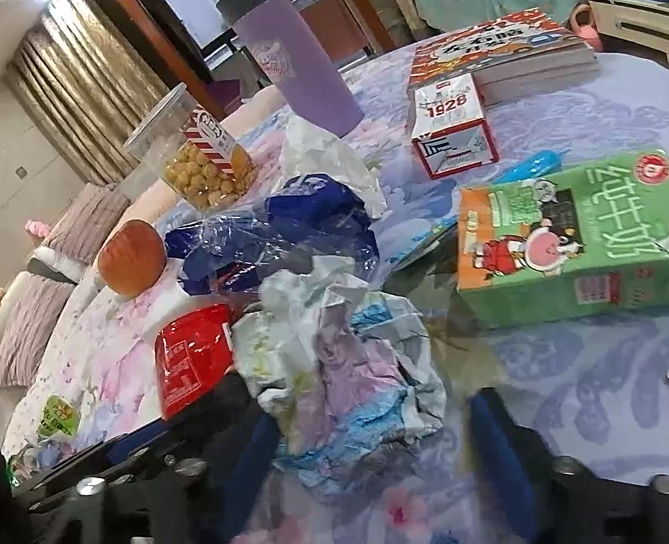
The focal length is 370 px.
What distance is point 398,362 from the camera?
11.2cm

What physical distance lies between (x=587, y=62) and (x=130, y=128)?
9.420ft

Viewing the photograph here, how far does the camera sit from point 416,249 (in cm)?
15.7

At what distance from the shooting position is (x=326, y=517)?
11.1cm

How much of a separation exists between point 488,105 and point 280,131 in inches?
13.77

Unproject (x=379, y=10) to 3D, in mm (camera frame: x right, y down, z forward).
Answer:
(257, -1841, 2097)

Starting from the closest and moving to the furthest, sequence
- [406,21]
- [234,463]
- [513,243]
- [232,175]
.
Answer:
[234,463] < [513,243] < [232,175] < [406,21]

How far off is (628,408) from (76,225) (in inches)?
99.74

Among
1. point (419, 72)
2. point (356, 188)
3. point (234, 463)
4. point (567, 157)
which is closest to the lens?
point (234, 463)

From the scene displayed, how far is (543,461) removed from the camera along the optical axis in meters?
0.07

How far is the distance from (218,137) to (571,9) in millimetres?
1700

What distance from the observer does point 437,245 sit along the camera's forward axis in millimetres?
154

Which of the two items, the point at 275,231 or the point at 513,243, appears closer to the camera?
the point at 513,243

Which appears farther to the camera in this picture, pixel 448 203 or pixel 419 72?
pixel 419 72

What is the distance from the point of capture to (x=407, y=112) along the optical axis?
30.9 centimetres

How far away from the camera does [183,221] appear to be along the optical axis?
481 millimetres

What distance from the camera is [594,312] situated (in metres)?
0.10

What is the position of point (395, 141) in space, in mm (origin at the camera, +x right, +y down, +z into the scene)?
(47, -106, 282)

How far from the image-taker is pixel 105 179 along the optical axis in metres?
2.48

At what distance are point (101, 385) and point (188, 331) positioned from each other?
244mm

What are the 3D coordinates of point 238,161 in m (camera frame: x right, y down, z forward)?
(-0.112, -0.127, 0.403)

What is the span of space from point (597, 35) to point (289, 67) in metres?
1.68

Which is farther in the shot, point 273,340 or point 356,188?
point 356,188
